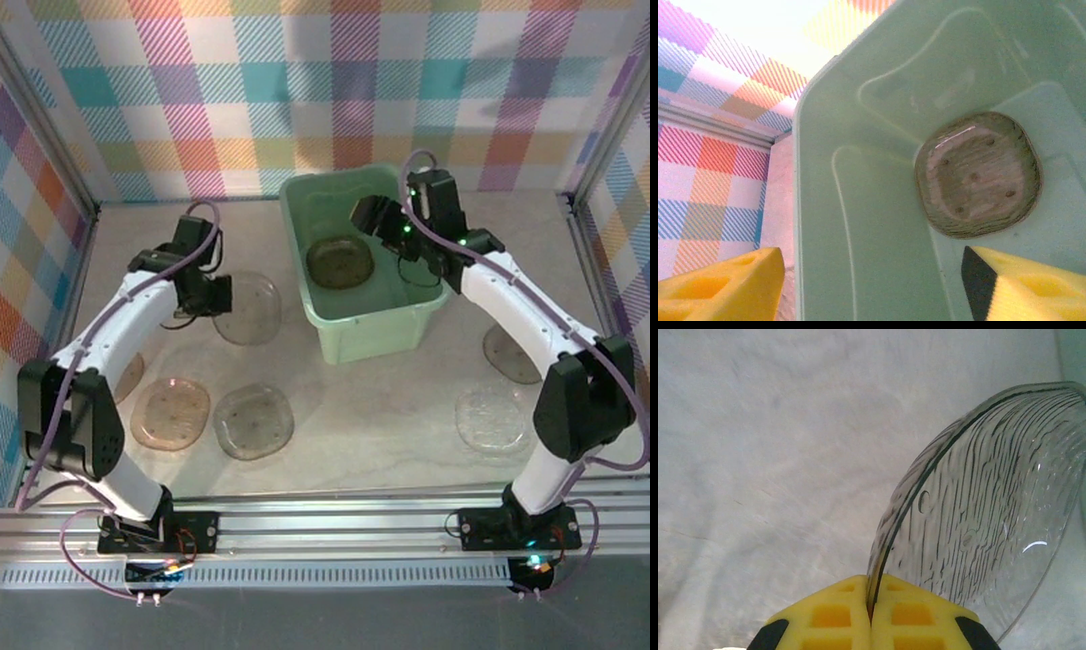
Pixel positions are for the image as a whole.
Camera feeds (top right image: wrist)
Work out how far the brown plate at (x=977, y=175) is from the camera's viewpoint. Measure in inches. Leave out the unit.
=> 12.5
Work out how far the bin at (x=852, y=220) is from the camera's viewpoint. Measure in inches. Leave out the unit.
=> 10.4
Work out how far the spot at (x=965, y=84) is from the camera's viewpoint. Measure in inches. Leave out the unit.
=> 11.4
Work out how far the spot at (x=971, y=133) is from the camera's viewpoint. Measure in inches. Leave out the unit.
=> 13.0
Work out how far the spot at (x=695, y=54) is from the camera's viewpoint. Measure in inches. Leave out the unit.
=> 18.1
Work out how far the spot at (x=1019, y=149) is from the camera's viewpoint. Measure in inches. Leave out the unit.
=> 11.1
